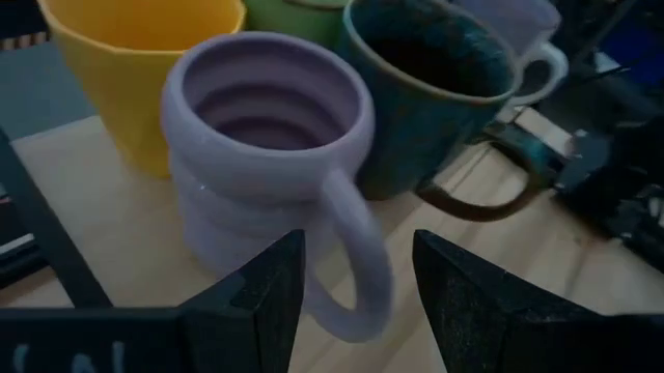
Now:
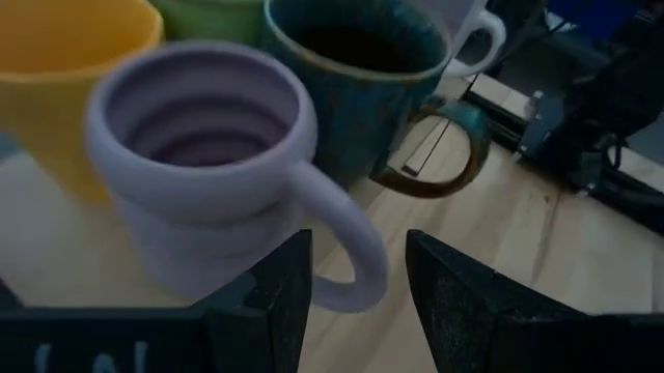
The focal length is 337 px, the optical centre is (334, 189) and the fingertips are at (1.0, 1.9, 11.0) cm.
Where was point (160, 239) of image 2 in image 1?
[205, 210]
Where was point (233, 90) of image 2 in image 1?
[302, 85]
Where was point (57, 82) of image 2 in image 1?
[148, 57]
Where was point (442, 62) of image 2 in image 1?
[509, 91]
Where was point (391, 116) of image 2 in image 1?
[449, 135]
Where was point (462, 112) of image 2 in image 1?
[525, 139]
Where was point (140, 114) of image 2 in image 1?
[214, 89]
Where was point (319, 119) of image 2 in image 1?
[377, 126]
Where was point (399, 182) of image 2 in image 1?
[440, 200]
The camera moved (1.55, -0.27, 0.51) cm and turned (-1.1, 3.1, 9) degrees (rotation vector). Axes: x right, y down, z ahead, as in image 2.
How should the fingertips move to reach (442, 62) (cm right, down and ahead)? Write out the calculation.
Same point in image 1: (509, 91)
Lens distortion: small
Corrected for the turn = (509, 91) rotated by (1.1, -3.1, -9) degrees = (470, 62)
Disparity in x = 470 − 442 = 28 px
Pixels from centre = 470 − 334 = 136 px
Depth = (focal length × move right − pixels from centre × move ahead) ÷ disparity = (337 × 1.55 − 136 × 0.51) ÷ 28 = (522.35 − 69.36) ÷ 28 = 452.99 ÷ 28 = 16.2 cm
Right of the camera = (x − centre x) × depth ÷ focal length = (442 − 334) × 16.2 ÷ 337 = 5.2 cm
Down from the camera = (y − centre y) × depth ÷ focal length = (62 − 189) × 16.2 ÷ 337 = -6.1 cm
Offset = (right, down, depth) − fingertips = (5.2, -6.1, 16.2) − (1.0, 1.9, 11.0) = (4.2, -8.0, 5.2) cm
Between the fingers? no
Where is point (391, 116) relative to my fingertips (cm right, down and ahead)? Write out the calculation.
Same point in image 1: (449, 135)
Lens distortion: small
Corrected for the turn = (449, 135) rotated by (1.1, -3.1, -9) degrees = (419, 114)
Disparity in x = 419 − 391 = 28 px
Pixels from centre = 419 − 334 = 85 px
Depth = (focal length × move right − pixels from centre × move ahead) ÷ disparity = (337 × 1.55 − 85 × 0.51) ÷ 28 = (522.35 − 43.35) ÷ 28 = 479 ÷ 28 = 17.1 cm
Right of the camera = (x − centre x) × depth ÷ focal length = (391 − 334) × 17.1 ÷ 337 = 2.9 cm
Down from the camera = (y − centre y) × depth ÷ focal length = (116 − 189) × 17.1 ÷ 337 = -3.7 cm
Offset = (right, down, depth) − fingertips = (2.9, -3.7, 17.1) − (1.0, 1.9, 11.0) = (1.9, -5.6, 6.1) cm
Between the fingers? no
